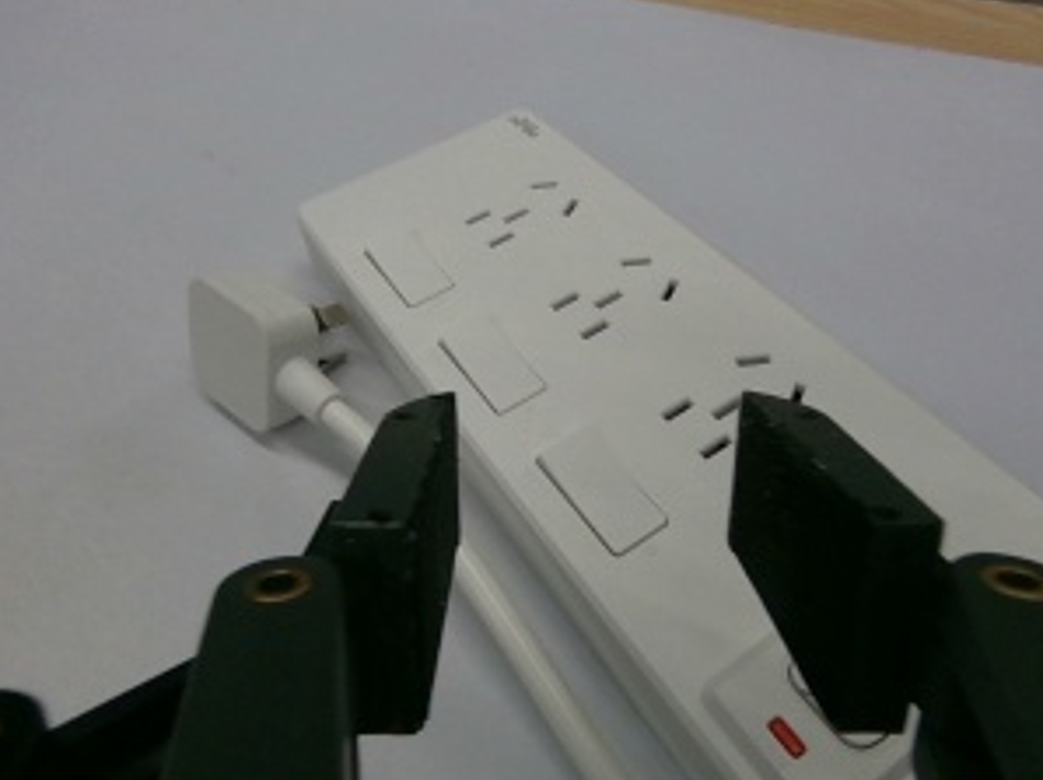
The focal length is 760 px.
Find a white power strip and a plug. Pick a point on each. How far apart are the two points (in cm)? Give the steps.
White power strip: pixel (544, 302), depth ~ 19.5 cm
Plug: pixel (257, 327), depth ~ 18.4 cm
Difference across the image ~ 7.0 cm
Depth difference = 19.5 - 18.4 = 1.1 cm
Total distance = sqrt(difference across the image**2 + depth difference**2) = sqrt(7.0**2 + 1.1**2) = 7.1 cm
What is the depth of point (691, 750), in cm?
13.4
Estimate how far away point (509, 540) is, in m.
0.181
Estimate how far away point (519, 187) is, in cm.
22.6
